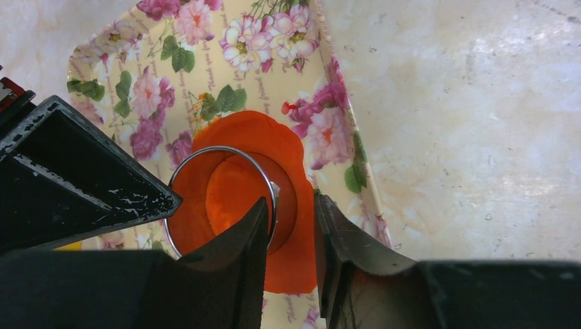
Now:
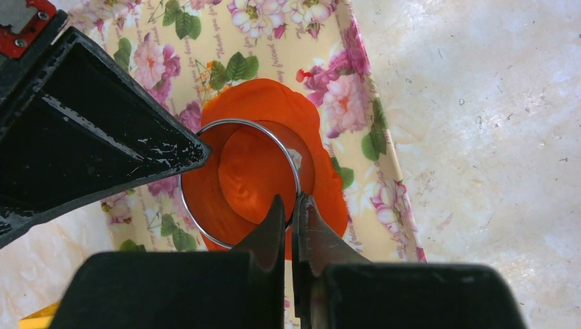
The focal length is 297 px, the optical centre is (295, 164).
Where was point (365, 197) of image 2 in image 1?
hidden
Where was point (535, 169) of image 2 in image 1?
hidden
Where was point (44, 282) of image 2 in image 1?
hidden
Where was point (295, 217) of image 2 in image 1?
on the gripper
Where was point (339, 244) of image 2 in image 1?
on the gripper
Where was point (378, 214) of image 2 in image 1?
hidden
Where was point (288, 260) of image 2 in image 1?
on the gripper
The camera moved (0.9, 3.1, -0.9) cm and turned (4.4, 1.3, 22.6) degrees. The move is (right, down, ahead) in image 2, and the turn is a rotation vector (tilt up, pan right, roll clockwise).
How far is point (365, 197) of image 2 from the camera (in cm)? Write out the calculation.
Same point in image 1: hidden, so can't triangulate
Depth by eye: about 16.9 cm
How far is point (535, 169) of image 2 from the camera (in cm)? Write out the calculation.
Same point in image 1: hidden, so can't triangulate
Depth by eye: about 14.2 cm
